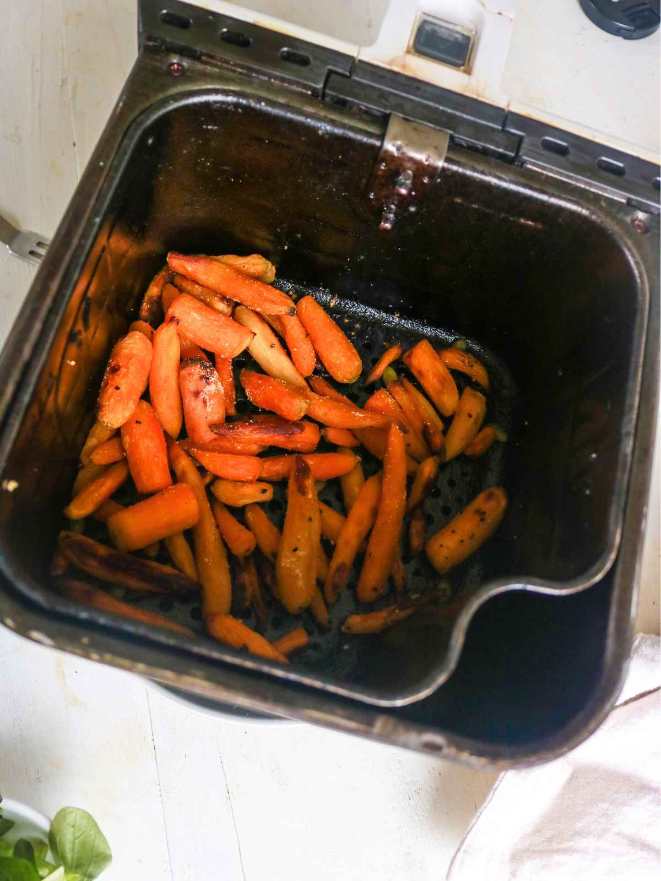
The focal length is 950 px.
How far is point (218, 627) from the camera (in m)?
0.400
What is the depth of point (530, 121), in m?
0.398
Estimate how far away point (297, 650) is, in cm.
41.8
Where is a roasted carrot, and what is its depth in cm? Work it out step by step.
Position in the image: (386, 520)
Endpoints: (370, 601), (396, 427)
Apparent span = sqrt((396 - 370)**2 + (601 - 427)**2) = 176 px
Actual span ~ 8.0 cm
Depth = focal length * actual span / apparent span = 950 * 8.0 / 176 = 43.2 cm
